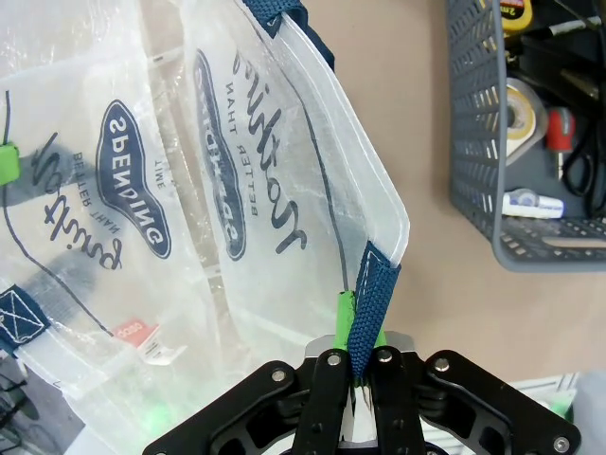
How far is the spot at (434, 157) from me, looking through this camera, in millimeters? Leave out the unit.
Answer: 295
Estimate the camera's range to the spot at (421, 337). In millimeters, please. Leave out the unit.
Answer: 334
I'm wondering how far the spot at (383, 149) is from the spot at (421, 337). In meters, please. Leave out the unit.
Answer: 0.19
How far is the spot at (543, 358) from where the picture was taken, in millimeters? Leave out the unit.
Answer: 318
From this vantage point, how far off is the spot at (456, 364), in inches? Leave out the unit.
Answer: 4
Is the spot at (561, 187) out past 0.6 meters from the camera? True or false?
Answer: false
